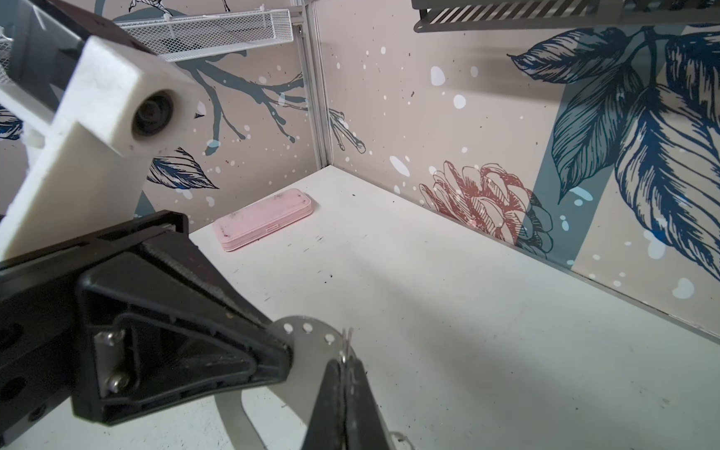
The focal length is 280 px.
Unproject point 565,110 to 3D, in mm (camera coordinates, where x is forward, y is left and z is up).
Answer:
(409, -290, 152)

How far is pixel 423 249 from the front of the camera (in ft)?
1.70

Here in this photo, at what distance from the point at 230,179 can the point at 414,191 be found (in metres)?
0.46

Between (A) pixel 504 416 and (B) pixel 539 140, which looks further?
(B) pixel 539 140

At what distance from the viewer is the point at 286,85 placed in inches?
27.62

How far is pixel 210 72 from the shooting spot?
1.879 ft

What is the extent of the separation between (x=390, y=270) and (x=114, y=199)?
1.341 ft

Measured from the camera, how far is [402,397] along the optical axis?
334mm

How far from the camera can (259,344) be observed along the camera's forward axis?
11.2 cm

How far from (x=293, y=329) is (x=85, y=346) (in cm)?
7.8

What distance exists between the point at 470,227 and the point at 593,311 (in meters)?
0.24

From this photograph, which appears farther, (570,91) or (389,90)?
(389,90)

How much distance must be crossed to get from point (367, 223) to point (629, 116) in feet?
1.35

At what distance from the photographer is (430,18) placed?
34.2cm

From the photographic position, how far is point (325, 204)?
656mm

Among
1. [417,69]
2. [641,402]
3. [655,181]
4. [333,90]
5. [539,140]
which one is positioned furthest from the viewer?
[333,90]

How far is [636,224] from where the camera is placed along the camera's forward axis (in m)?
0.41

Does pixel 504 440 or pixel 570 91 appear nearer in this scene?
pixel 504 440

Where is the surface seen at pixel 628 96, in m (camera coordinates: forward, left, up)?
(0.360, -0.330, 0.148)

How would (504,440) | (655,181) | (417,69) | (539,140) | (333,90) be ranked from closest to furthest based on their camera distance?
(504,440) → (655,181) → (539,140) → (417,69) → (333,90)

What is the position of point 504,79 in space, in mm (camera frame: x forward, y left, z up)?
(445, -225, 214)

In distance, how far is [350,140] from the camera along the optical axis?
2.494ft

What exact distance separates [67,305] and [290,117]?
71.9cm
